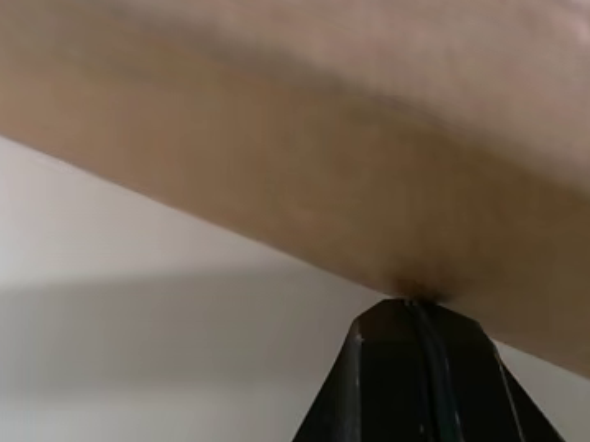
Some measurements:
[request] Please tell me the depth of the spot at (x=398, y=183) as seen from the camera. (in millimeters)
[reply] It's 62 millimeters away.
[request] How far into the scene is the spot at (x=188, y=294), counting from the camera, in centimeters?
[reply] About 9.8 centimeters.
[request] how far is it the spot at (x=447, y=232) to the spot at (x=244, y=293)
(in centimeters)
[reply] Roughly 4.0 centimeters in a straight line.
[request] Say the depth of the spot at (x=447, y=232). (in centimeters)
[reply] 6.7 centimeters.
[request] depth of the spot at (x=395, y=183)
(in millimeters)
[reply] 62 millimeters, roughly.
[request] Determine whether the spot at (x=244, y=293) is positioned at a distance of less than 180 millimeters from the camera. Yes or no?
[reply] Yes.
